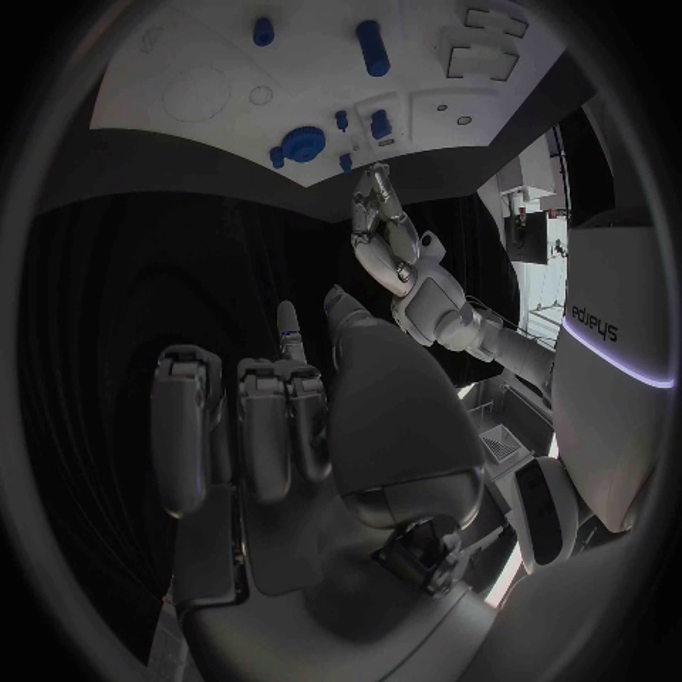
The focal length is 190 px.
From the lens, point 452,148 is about 251 millimeters away.
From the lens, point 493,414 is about 2319 millimeters away.
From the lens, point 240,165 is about 224 millimeters away.
